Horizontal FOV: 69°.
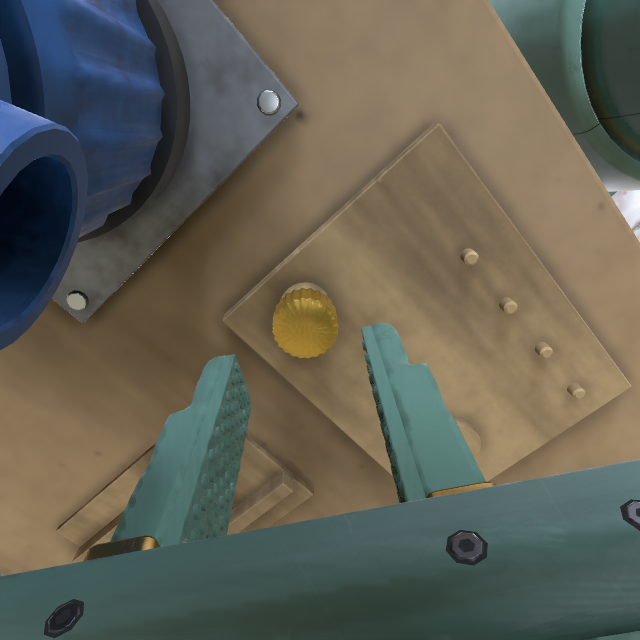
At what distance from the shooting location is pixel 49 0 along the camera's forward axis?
0.281 feet

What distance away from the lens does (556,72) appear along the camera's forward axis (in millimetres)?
431

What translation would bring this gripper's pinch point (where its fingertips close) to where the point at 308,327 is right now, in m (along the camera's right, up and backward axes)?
(0.001, 0.012, -0.025)

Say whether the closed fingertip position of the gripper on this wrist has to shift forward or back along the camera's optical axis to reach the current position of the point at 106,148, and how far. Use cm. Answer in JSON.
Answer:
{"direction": "back", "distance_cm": 4.1}

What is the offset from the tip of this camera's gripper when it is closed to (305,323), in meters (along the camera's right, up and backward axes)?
(-0.001, 0.014, -0.025)

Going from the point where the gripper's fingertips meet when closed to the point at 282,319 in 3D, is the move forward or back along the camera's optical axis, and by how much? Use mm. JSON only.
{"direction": "forward", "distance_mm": 24}

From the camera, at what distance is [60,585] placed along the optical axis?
0.204 ft

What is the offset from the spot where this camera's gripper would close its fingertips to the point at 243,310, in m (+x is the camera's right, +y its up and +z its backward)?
(-0.028, 0.019, -0.050)

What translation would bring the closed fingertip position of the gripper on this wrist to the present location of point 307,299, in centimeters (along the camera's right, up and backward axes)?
(0.0, 2.3, -2.2)

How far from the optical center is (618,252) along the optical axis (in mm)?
206

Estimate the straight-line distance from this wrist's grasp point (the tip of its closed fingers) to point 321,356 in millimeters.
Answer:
60

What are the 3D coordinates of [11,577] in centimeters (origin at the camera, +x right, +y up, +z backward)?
(-4.4, -3.7, -6.5)

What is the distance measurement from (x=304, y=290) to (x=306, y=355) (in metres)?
0.03

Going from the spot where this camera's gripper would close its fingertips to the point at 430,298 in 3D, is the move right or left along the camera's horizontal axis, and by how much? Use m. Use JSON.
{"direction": "right", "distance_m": 0.054}

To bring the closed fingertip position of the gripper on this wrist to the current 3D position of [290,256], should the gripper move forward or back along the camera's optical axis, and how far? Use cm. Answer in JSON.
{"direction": "forward", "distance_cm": 4.3}

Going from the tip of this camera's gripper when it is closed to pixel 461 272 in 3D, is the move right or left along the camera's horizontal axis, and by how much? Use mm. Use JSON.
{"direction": "right", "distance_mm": 66}

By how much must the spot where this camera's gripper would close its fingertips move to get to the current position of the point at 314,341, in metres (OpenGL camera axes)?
(0.003, 0.007, -0.028)

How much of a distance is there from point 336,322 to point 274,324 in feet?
0.08

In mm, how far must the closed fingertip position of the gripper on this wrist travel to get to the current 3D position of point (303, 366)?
62

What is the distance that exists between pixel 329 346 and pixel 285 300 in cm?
2.5
